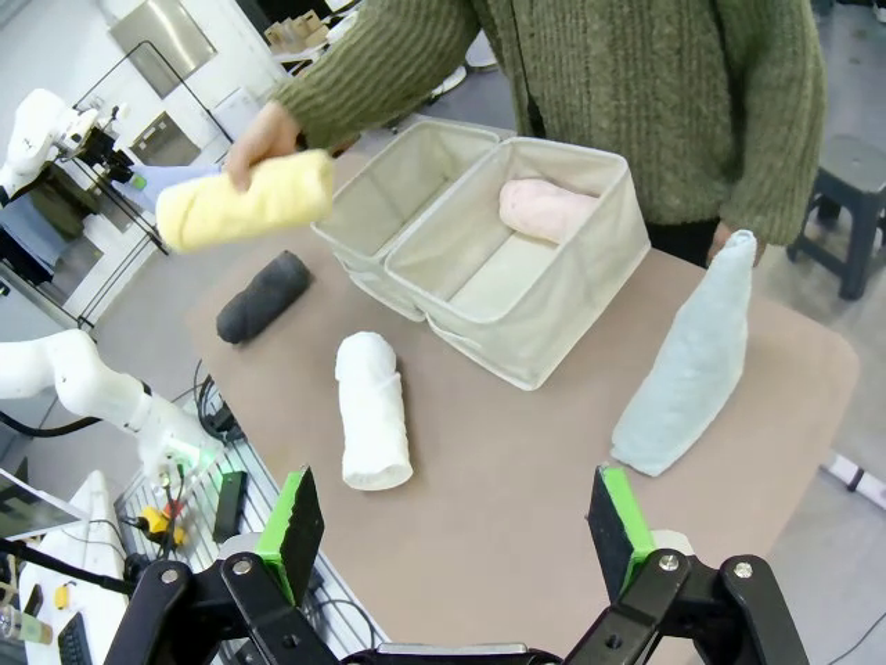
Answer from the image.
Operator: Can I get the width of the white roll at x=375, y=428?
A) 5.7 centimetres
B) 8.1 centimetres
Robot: B)
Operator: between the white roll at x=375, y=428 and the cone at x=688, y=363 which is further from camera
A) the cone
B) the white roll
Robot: B)
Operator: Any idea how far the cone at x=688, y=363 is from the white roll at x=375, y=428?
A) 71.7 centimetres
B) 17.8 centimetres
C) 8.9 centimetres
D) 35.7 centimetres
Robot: D)
